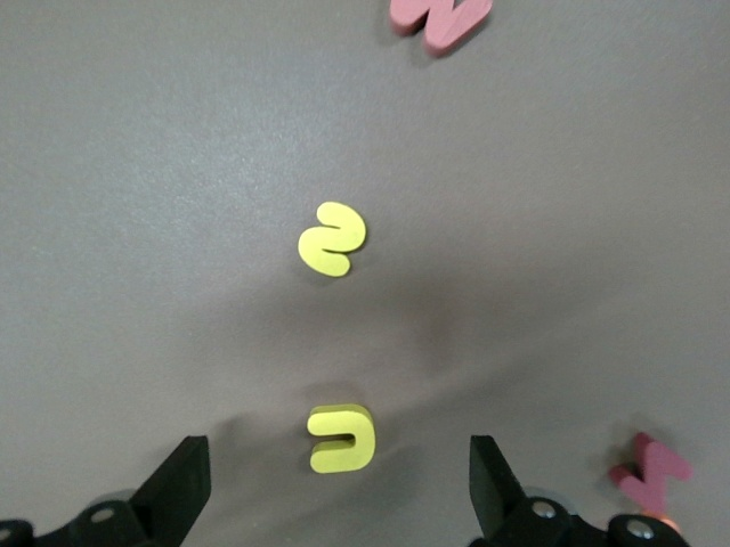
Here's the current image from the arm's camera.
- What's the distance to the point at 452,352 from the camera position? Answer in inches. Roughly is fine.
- ~7 in
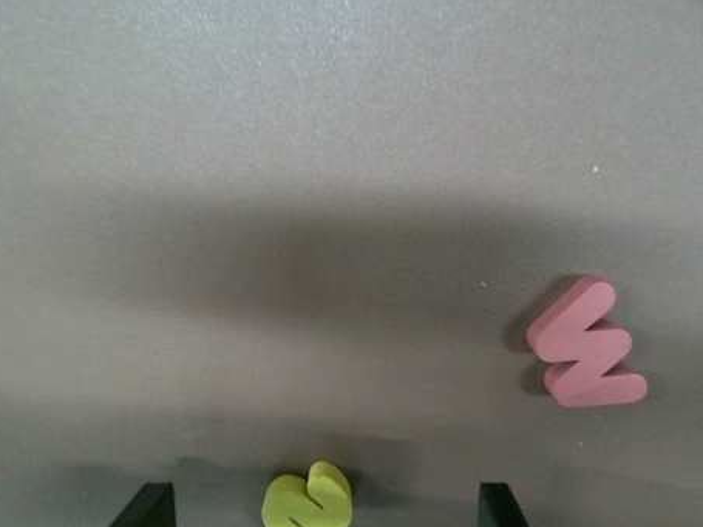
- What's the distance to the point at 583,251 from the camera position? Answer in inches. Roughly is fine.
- ~6 in
